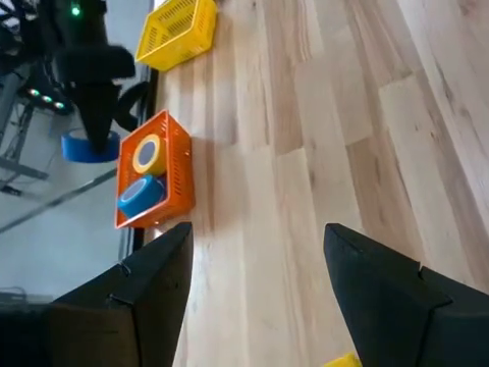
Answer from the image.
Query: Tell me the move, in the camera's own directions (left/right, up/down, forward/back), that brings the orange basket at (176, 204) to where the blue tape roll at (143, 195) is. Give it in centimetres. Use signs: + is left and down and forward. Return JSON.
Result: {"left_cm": 4.5, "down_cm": -1.2, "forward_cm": 0.4}
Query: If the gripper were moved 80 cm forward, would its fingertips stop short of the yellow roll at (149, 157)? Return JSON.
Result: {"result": false}
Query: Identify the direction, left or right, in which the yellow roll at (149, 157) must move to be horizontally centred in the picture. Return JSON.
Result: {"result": "right"}
